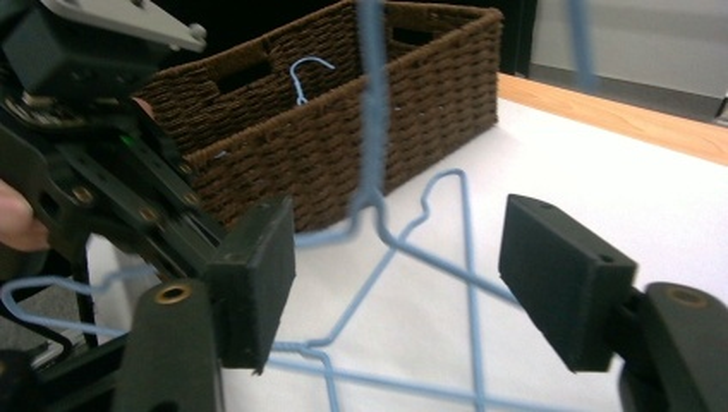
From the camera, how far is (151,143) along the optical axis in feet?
0.643

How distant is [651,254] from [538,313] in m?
0.246

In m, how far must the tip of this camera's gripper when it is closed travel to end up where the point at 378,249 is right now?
0.211

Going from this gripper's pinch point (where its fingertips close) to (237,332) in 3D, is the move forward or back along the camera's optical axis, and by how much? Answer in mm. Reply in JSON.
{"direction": "back", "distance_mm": 39}

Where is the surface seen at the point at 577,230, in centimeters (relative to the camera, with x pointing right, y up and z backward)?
(4.7, -0.5, -8.2)

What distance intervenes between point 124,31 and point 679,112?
172.4 cm

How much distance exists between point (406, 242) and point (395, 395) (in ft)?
0.417

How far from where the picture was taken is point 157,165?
0.615 feet

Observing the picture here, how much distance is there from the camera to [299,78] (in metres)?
0.533

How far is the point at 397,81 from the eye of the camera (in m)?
0.319

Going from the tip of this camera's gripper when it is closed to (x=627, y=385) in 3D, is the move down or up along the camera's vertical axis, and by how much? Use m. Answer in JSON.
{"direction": "down", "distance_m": 0.025}

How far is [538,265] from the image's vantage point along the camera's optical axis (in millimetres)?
88

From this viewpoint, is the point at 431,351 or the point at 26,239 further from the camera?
the point at 431,351

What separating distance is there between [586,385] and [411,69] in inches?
10.34

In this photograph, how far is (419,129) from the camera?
35.9cm

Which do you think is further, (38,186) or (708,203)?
(708,203)

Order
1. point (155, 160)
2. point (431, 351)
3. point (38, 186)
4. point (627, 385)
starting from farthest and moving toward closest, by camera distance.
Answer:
1. point (431, 351)
2. point (155, 160)
3. point (38, 186)
4. point (627, 385)

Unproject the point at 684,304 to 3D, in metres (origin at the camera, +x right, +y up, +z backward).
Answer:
(0.055, -0.017, -0.063)

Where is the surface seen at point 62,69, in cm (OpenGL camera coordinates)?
(-12.1, 5.5, -14.9)

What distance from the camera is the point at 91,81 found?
0.531 ft

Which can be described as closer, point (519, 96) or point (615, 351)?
point (615, 351)

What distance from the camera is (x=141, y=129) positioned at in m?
0.195

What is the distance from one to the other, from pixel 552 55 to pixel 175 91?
1.644 metres

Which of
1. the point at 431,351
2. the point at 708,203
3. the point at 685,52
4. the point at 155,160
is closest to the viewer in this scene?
the point at 155,160

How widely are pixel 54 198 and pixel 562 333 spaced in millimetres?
191

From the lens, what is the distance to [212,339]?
0.057 meters

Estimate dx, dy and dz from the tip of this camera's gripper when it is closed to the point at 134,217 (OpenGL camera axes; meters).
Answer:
(-0.109, 0.004, -0.050)
